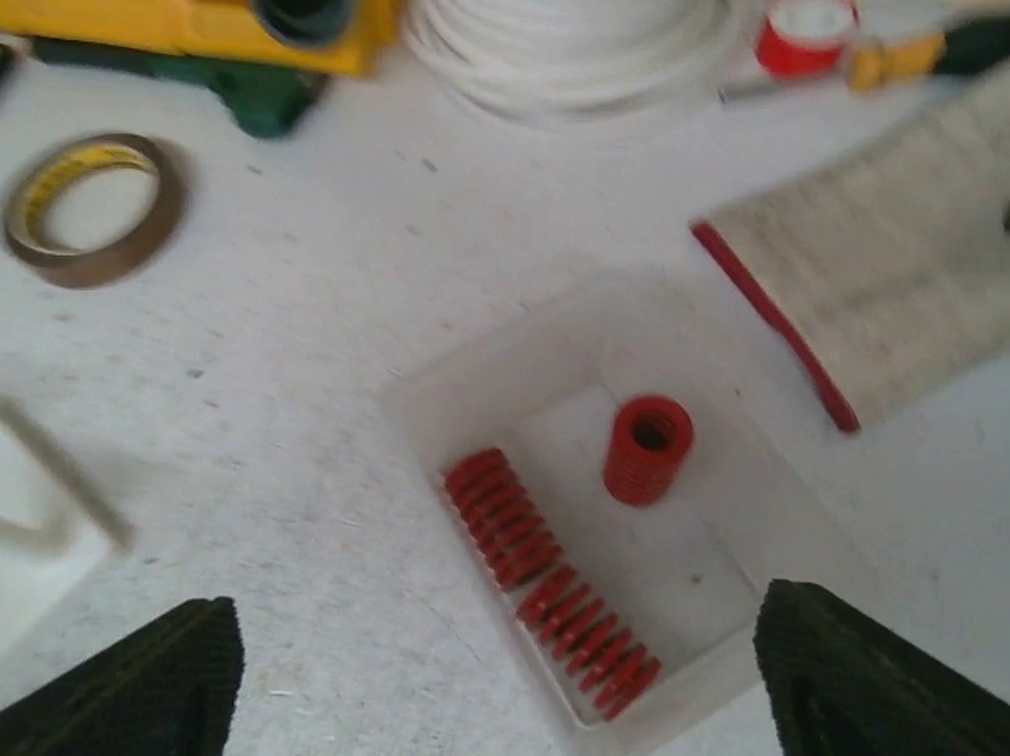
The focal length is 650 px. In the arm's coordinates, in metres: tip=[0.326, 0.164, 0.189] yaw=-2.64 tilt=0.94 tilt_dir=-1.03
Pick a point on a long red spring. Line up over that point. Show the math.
Long red spring: at (575, 624)
Where the gripper would land: (517, 689)
Offset right in the image ≈ 0.022 m
Offset up in the image ≈ 0.020 m
Image right, in the arm's axes = (cos(yaw), sin(yaw)) = (cos(-2.64), sin(-2.64)) = (-0.877, -0.481)
Image up, in the arm's axes = (-sin(yaw), cos(yaw)) = (0.481, -0.877)
Move = offset right * image right + offset up * image up = 0.022 * (-0.877, -0.481) + 0.020 * (0.481, -0.877) = (-0.010, -0.028) m
Goal = tip + move = (0.326, 0.164) + (-0.010, -0.028) = (0.316, 0.136) m
Length of the move = sqrt((-0.010)^2 + (-0.028)^2) = 0.030 m
Lined up before the move (within 0.02 m)? 0.030 >= 0.02, so no
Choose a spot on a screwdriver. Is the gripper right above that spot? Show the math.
Screwdriver: at (967, 49)
Where the gripper would land: (517, 689)
Offset right in the image ≈ 0.250 m
Offset up in the image ≈ 0.314 m
Image right, in the arm's axes = (cos(yaw), sin(yaw)) = (cos(-2.64), sin(-2.64)) = (-0.877, -0.481)
Image up, in the arm's axes = (-sin(yaw), cos(yaw)) = (0.481, -0.877)
Move = offset right * image right + offset up * image up = 0.250 * (-0.877, -0.481) + 0.314 * (0.481, -0.877) = (-0.068, -0.396) m
Goal = tip + move = (0.326, 0.164) + (-0.068, -0.396) = (0.258, -0.232) m
Length of the move = sqrt((-0.068)^2 + (-0.396)^2) = 0.402 m
Lined up (within 0.02 m)? 0.402 >= 0.02, so no
